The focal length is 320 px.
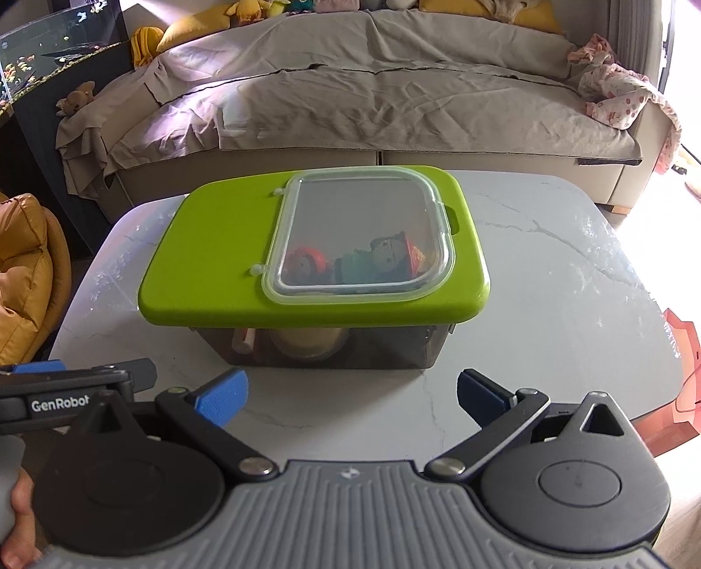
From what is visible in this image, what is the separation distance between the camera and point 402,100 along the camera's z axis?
928 millimetres

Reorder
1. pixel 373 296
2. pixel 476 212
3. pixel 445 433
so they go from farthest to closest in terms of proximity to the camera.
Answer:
1. pixel 476 212
2. pixel 445 433
3. pixel 373 296

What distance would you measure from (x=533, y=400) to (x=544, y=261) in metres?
0.508

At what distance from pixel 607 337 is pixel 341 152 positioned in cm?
95.5

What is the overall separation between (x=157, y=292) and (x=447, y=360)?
1.164ft

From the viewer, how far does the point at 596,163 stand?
0.960 meters

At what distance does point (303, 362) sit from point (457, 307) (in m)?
0.205

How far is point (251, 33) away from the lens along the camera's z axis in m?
1.115

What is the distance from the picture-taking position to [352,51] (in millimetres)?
1217

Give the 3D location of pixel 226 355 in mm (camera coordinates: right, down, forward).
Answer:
(-158, 79, 388)

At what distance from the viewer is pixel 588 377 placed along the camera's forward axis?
356 millimetres

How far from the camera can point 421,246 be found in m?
0.308

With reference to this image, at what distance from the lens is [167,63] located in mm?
1158

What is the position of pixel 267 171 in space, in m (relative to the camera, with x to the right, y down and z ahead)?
(-0.292, -0.431, 1.072)

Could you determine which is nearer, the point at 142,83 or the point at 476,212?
the point at 476,212

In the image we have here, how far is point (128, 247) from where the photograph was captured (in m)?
0.600

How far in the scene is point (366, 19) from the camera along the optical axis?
109.6 centimetres

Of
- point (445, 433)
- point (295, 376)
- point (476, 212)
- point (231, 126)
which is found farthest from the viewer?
point (231, 126)

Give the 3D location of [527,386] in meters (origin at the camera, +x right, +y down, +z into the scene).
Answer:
(0.229, 0.120, 0.363)

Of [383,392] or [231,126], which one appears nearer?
[383,392]

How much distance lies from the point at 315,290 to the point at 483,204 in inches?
18.27

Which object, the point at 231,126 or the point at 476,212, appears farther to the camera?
the point at 231,126

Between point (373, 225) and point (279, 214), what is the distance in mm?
107
